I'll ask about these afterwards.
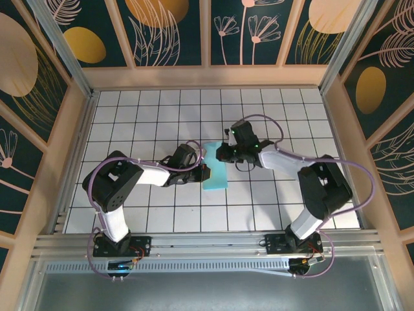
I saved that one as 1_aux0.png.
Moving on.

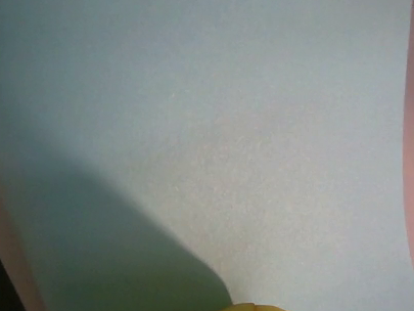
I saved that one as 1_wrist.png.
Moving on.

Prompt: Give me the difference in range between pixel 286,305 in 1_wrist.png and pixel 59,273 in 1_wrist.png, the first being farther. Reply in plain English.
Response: Roughly 0.026 m farther from the camera.

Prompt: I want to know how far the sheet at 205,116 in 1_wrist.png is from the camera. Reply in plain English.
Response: 0.094 m or so.

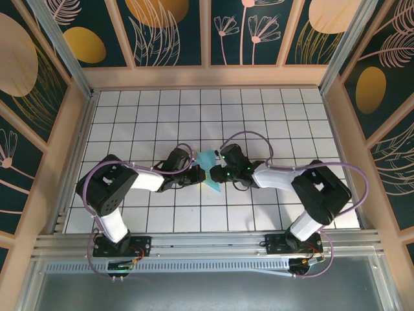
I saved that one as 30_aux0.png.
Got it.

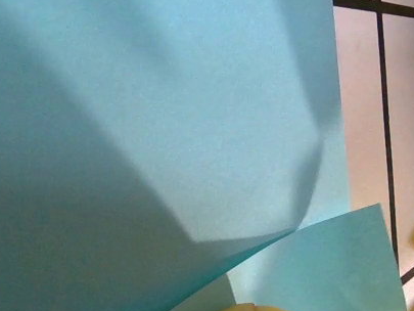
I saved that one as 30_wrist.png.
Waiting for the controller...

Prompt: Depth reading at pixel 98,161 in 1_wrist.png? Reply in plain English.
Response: 0.079 m from the camera.

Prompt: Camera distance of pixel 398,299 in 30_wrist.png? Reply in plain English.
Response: Somewhere near 0.122 m.

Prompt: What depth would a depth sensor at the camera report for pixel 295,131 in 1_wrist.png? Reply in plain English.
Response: Estimated at 0.109 m.

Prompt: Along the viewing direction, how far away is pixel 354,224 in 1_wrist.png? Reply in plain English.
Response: About 0.117 m from the camera.

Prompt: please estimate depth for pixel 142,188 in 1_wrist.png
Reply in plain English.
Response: Roughly 0.083 m.

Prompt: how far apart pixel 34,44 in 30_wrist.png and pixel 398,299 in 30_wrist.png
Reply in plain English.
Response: That's roughly 0.122 m.

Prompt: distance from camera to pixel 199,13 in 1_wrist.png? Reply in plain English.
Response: Depth: 0.096 m.

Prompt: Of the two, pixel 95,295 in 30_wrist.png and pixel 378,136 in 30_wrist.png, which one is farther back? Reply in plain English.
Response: Pixel 378,136 in 30_wrist.png sits farther back.

